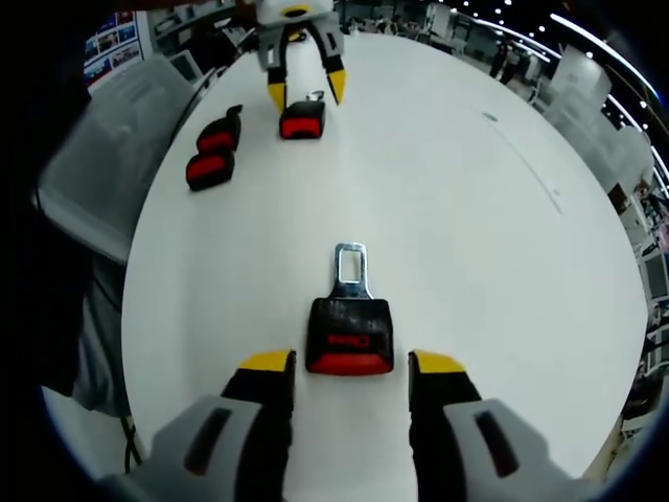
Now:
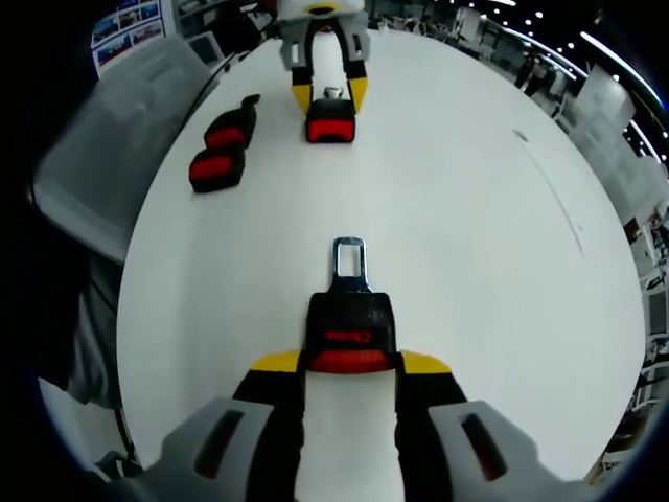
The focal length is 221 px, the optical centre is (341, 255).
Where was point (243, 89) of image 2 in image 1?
[226, 101]
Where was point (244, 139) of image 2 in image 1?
[232, 143]
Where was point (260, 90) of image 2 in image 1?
[242, 101]
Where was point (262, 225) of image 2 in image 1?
[253, 211]
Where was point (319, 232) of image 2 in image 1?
[303, 212]
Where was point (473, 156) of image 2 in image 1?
[440, 140]
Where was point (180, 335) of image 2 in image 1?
[182, 314]
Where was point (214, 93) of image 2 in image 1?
[199, 106]
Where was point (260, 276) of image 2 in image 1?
[254, 253]
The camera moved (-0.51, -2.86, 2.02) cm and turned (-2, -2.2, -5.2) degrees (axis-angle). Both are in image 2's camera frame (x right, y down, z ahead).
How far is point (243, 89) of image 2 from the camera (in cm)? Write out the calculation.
In image 1: (226, 101)
Lens distortion: too large to triangulate
Estimated depth ≈ 28.4 cm
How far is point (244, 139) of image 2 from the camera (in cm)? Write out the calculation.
In image 1: (232, 143)
Lens distortion: too large to triangulate
Estimated depth ≈ 18.8 cm
